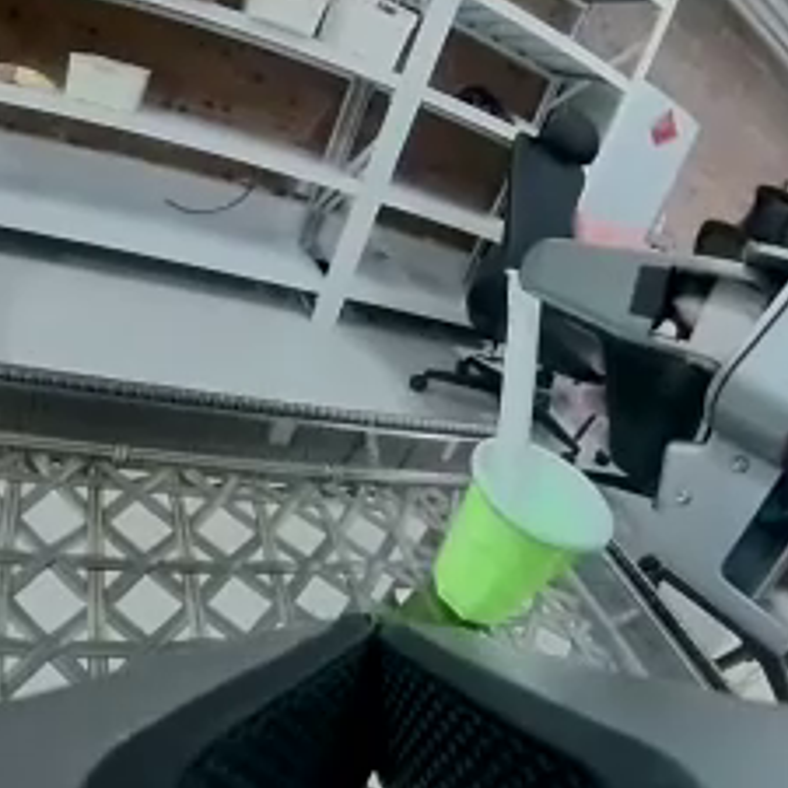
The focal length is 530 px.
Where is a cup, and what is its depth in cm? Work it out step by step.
Pixel: (534, 516)
Edges: (455, 518), (573, 560)
Span in the image = sqrt((573 - 455)^2 + (560 - 518)^2) = 125 px
Physical span ≈ 5.7 cm
Depth = focal length * physical span / span in the image = 530 * 5.7 / 125 = 24.2 cm
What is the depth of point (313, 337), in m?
2.091
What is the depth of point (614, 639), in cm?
28.7
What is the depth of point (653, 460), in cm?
21.4
